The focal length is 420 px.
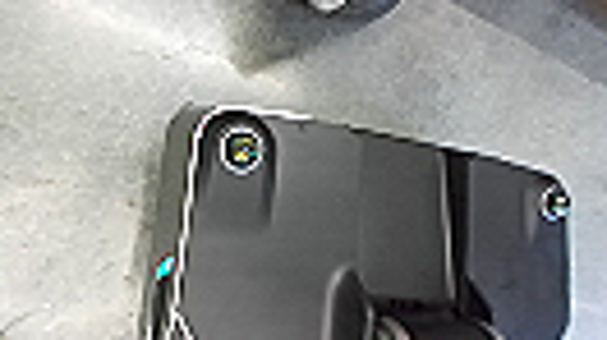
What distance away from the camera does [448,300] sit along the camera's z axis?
0.635m

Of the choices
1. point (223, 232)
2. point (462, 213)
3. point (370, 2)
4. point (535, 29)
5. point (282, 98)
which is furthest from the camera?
point (535, 29)

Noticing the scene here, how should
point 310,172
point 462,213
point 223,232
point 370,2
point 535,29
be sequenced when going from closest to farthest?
point 223,232 → point 310,172 → point 462,213 → point 370,2 → point 535,29

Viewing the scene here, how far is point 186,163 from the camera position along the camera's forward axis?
497 mm

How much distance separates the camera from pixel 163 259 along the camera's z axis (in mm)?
509

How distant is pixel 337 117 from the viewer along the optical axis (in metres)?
0.896

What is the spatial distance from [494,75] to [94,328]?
1.066 m

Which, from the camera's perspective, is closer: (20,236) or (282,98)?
(20,236)

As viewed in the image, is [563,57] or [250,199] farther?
[563,57]

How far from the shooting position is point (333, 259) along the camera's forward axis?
53.2 centimetres

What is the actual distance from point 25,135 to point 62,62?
0.139 metres

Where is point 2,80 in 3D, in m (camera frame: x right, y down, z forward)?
(-0.496, -0.148, 0.670)

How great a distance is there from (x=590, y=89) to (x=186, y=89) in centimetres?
114.5

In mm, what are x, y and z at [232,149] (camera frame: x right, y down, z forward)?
(-84, -24, 486)

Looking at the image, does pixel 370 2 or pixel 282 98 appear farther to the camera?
pixel 282 98

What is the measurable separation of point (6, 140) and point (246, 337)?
20.75 inches

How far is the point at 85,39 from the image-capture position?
2.327ft

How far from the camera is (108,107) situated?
2.363 ft

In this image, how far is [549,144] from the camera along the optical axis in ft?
3.839

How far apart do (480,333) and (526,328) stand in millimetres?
197

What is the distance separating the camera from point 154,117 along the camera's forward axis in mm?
746

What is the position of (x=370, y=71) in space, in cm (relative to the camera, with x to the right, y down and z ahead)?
(14.5, -21.7, 93.2)

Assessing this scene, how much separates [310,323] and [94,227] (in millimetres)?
438
